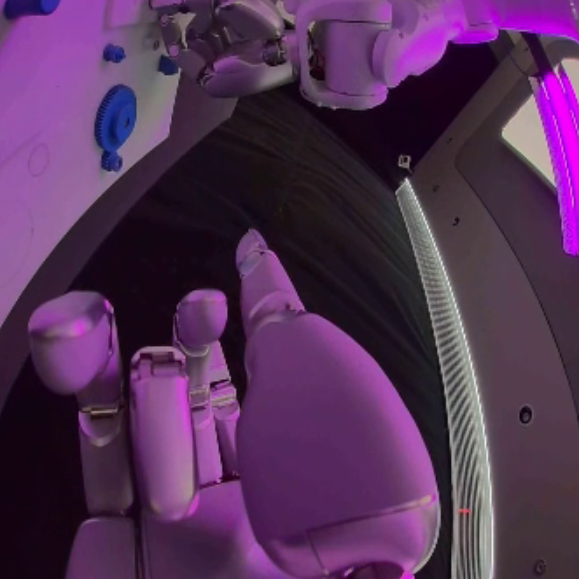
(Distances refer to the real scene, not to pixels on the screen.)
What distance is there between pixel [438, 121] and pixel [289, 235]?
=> about 2.77m
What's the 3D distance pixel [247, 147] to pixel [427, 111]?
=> about 2.50m
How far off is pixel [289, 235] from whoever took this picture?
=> about 1.11m
